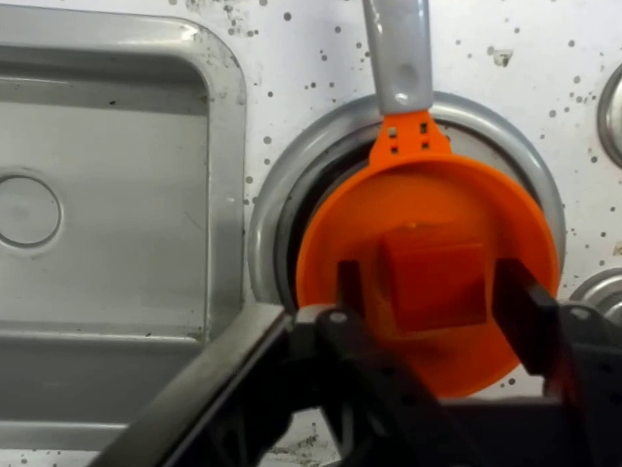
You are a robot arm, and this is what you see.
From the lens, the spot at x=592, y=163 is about 8.0 inches away.
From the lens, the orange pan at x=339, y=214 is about 6.8 inches away.
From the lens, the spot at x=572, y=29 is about 7.6 inches away.
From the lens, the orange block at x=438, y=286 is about 6.3 inches away.
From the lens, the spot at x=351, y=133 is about 7.6 inches away.
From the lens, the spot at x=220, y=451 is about 3.5 inches away.
